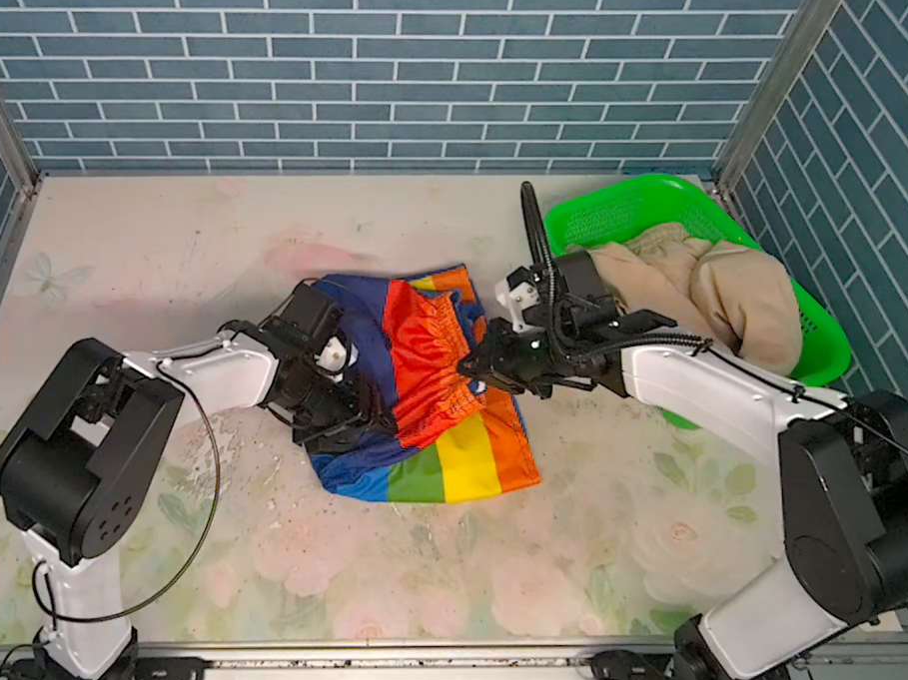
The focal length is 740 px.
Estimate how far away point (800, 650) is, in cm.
58.3
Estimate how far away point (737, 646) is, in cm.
64.0
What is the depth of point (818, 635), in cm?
54.8
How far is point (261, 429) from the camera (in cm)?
94.6
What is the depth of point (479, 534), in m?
0.864
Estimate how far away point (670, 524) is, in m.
0.874
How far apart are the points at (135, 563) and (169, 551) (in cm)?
3.9
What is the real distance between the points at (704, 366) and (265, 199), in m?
0.782
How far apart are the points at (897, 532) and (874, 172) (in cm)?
62.9
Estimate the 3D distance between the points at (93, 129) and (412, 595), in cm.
85.9
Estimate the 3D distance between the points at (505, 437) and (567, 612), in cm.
20.2
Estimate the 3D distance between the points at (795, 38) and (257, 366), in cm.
91.4
